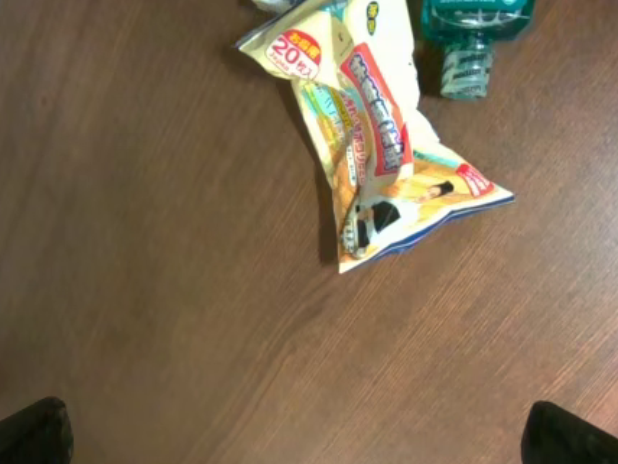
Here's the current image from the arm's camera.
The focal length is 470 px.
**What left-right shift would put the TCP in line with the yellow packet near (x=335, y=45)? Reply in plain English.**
To line the gripper up with the yellow packet near (x=335, y=45), it needs to move 2.5 cm to the right.

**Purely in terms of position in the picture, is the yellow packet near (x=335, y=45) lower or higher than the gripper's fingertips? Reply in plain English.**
In the picture, the yellow packet near (x=335, y=45) appears higher than the gripper's fingertips.

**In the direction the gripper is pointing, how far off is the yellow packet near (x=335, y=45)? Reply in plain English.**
The along-axis distance from the fingertips to the yellow packet near (x=335, y=45) works out to 26.4 cm.

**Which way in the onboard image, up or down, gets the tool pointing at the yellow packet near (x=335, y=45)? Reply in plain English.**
The gripper, to aim squarely at the yellow packet near (x=335, y=45), must move in the image up.

